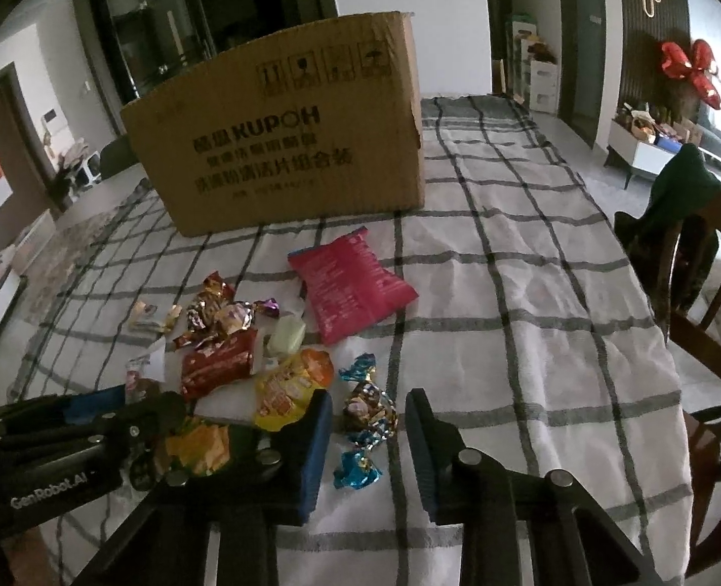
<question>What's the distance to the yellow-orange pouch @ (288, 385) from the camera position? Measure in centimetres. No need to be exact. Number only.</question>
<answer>13</answer>
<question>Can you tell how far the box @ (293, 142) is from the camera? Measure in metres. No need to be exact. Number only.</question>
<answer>0.19</answer>
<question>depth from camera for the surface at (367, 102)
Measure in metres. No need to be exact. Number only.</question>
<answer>0.17</answer>
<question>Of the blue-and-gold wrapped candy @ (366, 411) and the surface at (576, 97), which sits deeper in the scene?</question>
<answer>surface at (576, 97)</answer>
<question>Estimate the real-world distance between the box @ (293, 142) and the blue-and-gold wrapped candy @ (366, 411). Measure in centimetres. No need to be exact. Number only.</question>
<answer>17</answer>
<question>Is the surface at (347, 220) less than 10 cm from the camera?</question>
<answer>no</answer>
